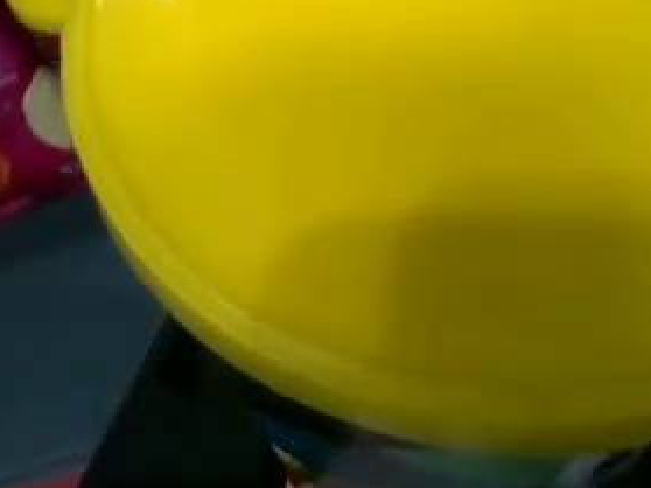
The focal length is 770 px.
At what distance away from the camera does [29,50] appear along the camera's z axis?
0.439 m

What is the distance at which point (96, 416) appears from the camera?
1.234 ft

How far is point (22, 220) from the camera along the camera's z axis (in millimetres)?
480

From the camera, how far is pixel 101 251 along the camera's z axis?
1.477 feet

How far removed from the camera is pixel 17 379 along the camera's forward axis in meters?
0.404

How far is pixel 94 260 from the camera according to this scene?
0.446 m
